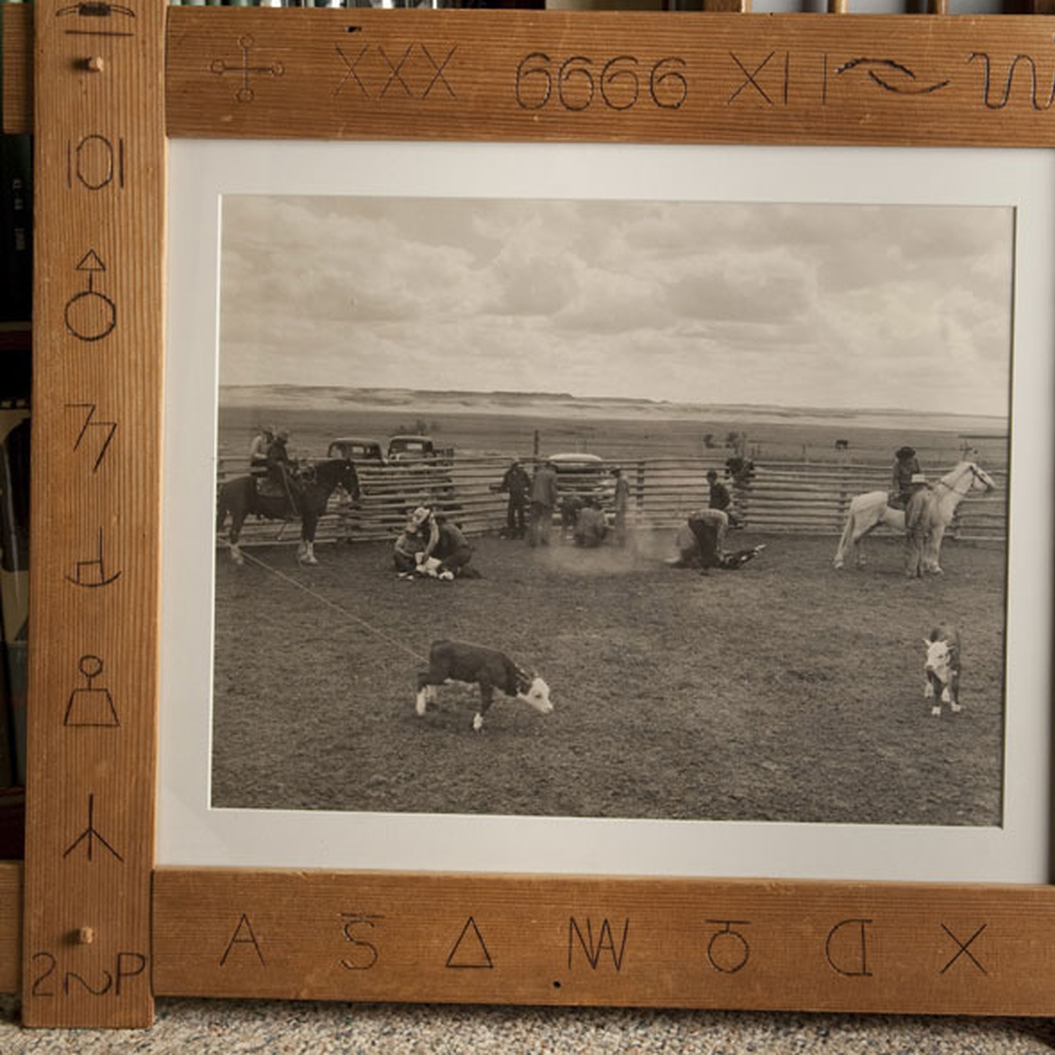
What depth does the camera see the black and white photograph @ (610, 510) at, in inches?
Depth: 33.7 in.
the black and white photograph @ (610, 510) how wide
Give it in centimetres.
Roughly 50.3 cm.
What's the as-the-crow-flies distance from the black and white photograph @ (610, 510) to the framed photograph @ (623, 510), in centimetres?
0.8 cm or so.
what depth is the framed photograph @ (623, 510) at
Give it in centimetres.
85.6 cm or so.
